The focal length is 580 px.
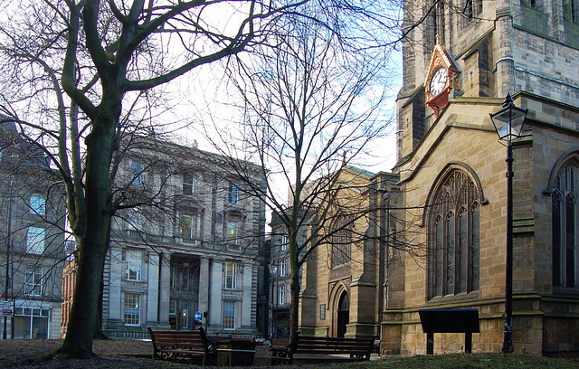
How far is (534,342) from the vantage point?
13.3 metres

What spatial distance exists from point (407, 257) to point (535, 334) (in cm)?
670

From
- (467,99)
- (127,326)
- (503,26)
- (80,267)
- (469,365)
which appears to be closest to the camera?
(469,365)

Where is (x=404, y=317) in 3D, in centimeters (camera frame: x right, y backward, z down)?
(387, -1944, 448)

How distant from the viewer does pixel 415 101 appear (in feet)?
124

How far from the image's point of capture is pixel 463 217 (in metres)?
17.5

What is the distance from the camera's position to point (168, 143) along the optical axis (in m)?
18.9

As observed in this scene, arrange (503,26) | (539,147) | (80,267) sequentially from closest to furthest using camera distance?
(80,267) < (539,147) < (503,26)

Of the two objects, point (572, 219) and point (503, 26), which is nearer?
point (572, 219)

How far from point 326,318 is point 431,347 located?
2252 centimetres

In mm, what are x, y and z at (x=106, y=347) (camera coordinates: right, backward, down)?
(-4912, -15531, 4378)

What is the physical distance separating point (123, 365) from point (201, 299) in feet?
153

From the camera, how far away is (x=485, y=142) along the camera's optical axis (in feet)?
53.9

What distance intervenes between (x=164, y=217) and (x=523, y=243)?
1279 centimetres

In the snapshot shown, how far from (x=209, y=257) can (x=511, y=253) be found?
45038 mm

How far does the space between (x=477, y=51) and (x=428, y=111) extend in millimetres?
5560

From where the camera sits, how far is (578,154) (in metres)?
15.4

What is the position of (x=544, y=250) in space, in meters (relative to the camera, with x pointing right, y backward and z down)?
(6.21, -14.12, 1.62)

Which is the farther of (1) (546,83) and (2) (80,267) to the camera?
(1) (546,83)

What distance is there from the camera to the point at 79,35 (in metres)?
15.6

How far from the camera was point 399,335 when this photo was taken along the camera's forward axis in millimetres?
19719

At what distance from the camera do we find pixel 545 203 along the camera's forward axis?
570 inches
